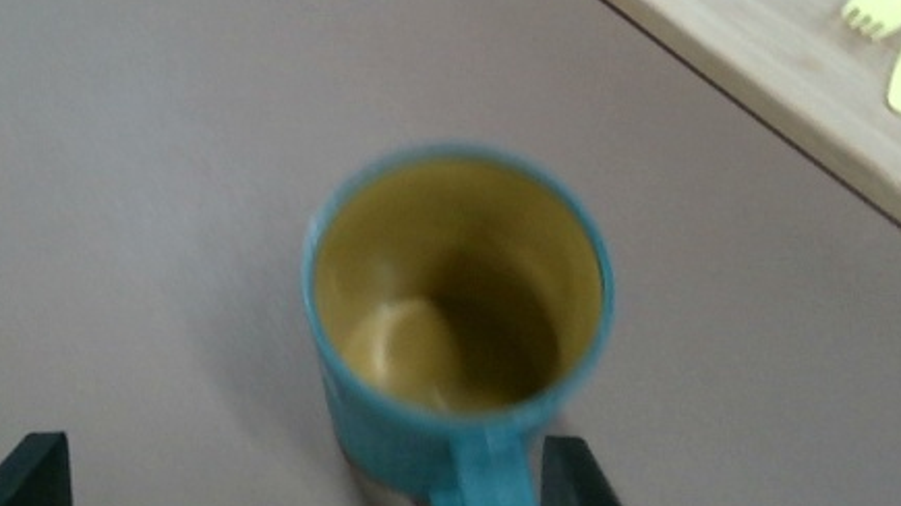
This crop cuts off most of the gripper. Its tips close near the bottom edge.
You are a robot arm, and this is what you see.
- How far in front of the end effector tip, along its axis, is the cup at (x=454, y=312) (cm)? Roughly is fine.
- 15 centimeters in the pointing direction.
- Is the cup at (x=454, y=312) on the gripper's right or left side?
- Right, I think.
